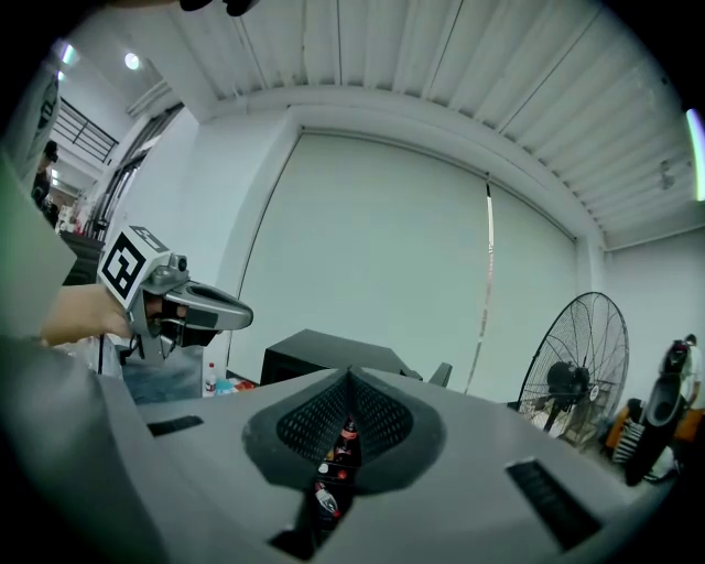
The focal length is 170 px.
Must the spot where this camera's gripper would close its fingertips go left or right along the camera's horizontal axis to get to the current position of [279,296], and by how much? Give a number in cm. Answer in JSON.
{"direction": "left", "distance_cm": 44.8}

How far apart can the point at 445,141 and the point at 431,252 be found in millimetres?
903

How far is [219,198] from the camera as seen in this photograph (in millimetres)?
709

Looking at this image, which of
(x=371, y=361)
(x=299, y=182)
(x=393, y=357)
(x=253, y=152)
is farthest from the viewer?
(x=299, y=182)

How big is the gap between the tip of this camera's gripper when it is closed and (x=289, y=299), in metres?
0.944

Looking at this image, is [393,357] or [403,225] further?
[403,225]

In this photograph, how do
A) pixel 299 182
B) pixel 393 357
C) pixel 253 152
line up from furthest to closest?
pixel 299 182 > pixel 253 152 > pixel 393 357

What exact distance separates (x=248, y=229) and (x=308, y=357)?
3.111 ft

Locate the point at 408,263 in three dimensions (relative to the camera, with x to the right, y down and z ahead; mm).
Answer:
(341, -120, 1003)

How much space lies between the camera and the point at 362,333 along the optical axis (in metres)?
0.963

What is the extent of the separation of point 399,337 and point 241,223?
1.175 meters

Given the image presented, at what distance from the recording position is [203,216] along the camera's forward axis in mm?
644

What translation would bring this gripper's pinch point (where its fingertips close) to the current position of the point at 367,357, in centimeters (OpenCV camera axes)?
(5.0, 17.6, 37.8)

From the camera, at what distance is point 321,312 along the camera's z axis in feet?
3.170

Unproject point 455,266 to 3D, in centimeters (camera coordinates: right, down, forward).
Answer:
(68.7, -11.5, 101.4)

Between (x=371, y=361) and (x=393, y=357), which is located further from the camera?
(x=393, y=357)

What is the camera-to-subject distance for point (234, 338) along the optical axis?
94.3cm

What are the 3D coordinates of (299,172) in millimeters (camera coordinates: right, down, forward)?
(-392, -801, 1043)

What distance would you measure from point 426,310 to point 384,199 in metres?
0.768

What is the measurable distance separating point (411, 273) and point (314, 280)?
23.42 inches

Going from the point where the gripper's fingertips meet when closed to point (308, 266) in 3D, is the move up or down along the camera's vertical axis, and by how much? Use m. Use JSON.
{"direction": "up", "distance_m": 0.156}

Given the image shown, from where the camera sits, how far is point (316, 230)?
1004 millimetres

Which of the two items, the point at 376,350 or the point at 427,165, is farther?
the point at 427,165

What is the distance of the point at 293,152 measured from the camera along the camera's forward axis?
1.060 metres

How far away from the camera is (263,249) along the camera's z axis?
3.253 feet

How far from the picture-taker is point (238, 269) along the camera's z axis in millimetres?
929

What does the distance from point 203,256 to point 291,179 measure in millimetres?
774
